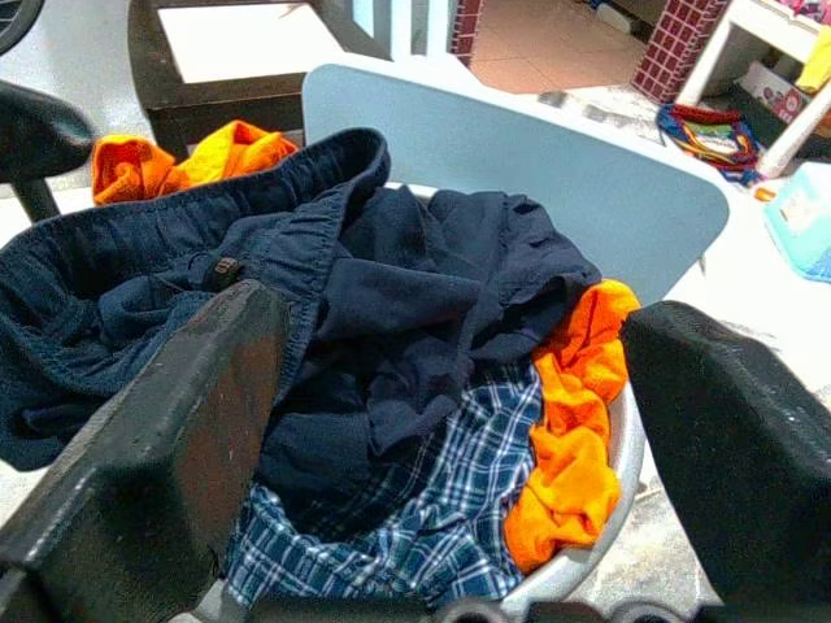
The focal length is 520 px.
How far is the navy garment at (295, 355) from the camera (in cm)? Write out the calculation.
Real span ≈ 18.9 cm
Edge pixels: (243, 178), (337, 493)
Apparent span = √((337 − 243)² + (493 − 178)²) = 329 px
Depth = focal length × real span / apparent span = 520 × 18.9 / 329 = 29.9 cm
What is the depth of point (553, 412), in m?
0.330
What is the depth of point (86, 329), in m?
0.259
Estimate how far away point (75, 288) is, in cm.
27.0
